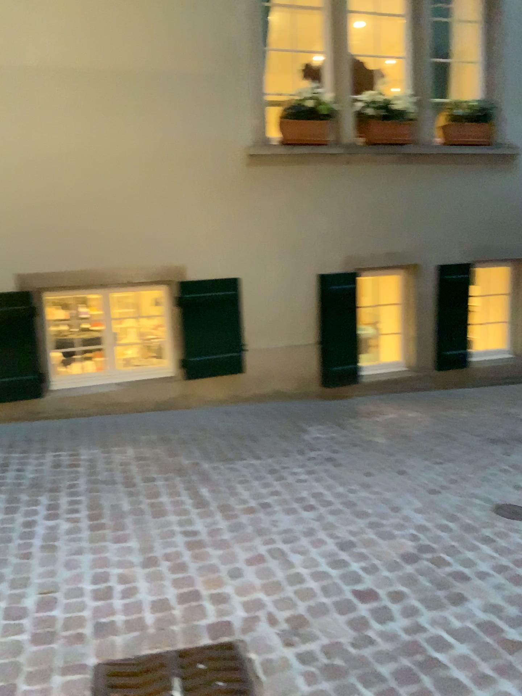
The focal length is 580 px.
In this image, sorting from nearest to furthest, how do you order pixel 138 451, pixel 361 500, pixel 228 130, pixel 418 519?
pixel 418 519 → pixel 361 500 → pixel 138 451 → pixel 228 130

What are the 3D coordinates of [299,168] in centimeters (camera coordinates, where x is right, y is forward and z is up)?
(34, 499, 148)

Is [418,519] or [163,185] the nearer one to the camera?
[418,519]

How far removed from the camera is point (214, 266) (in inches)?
193

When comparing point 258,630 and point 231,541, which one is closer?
point 258,630

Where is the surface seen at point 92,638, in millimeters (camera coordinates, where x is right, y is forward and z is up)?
(-588, 2039, -1049)

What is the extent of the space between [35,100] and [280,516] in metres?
3.44

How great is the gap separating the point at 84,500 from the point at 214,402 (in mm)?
1953

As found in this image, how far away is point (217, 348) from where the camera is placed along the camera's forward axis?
16.2ft

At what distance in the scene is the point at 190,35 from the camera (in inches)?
179

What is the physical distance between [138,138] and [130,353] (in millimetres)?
1755

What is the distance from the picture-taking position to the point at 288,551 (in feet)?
8.48

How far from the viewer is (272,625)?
6.91 feet

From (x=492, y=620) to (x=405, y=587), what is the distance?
339mm

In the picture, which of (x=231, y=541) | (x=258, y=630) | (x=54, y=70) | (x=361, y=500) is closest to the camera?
(x=258, y=630)

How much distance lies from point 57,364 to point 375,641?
3590mm

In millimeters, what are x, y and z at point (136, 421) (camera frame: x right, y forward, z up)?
(-950, 4449, -621)

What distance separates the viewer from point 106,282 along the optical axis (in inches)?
181

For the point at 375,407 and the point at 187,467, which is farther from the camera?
the point at 375,407

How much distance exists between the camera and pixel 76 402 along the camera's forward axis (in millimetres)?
4664

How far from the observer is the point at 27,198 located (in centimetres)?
433

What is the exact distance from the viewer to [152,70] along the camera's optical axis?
449 cm

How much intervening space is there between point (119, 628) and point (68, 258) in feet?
10.2
